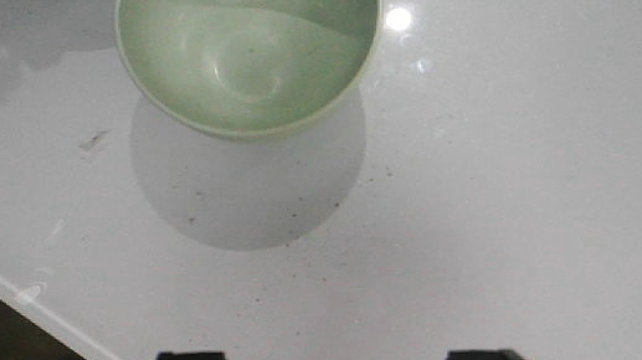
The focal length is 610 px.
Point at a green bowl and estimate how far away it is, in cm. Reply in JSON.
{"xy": [245, 41], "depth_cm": 35.4}
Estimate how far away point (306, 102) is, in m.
0.342
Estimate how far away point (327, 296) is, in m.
0.336
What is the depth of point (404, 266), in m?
0.339
